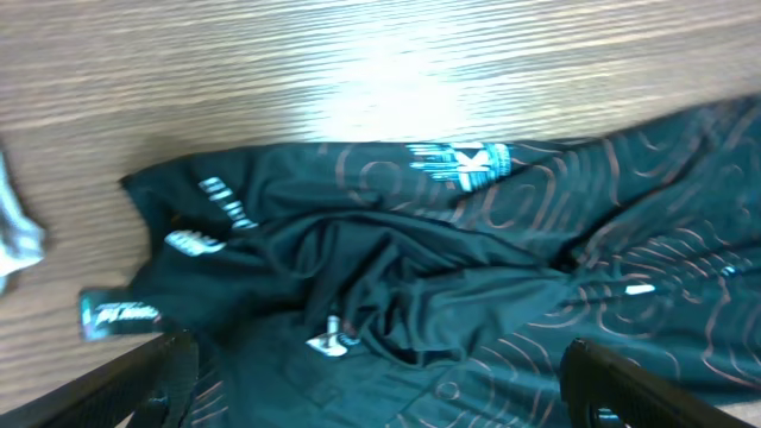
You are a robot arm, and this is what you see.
Operator check: the cloth at 21,253 left or right of TCP?
Answer: left
Tell me how far the end effector's fingertips are from the fabric at 482,251. (Unit: centimeters)
Answer: roughly 17.2 centimeters
Forward distance along the approach axis, fingertips to the cloth at 21,253 (centimeters)?
Answer: roughly 9.6 centimeters
